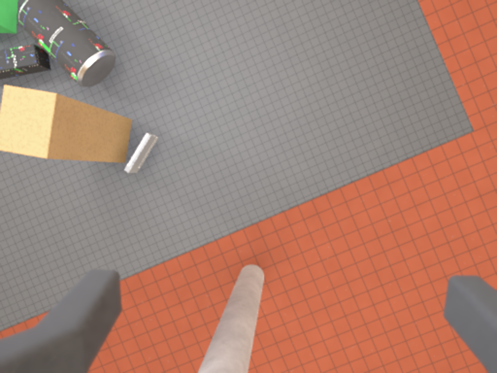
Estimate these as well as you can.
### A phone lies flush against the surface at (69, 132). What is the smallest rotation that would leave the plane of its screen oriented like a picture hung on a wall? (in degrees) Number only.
0

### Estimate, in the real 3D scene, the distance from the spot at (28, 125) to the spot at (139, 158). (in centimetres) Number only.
19

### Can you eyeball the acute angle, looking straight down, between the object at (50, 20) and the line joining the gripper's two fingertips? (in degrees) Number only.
44

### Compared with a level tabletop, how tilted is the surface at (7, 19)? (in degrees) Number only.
90

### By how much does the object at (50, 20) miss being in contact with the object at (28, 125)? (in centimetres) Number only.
3

